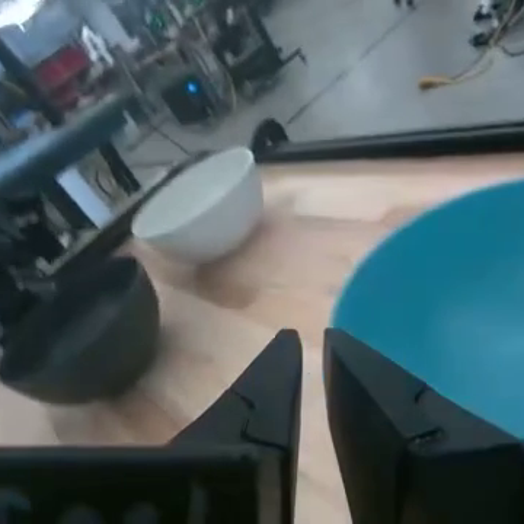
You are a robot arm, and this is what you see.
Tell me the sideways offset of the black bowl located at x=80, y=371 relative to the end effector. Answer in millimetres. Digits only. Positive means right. -148
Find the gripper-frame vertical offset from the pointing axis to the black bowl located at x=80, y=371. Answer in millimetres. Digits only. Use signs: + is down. +142
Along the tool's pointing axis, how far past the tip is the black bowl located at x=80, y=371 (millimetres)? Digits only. 204
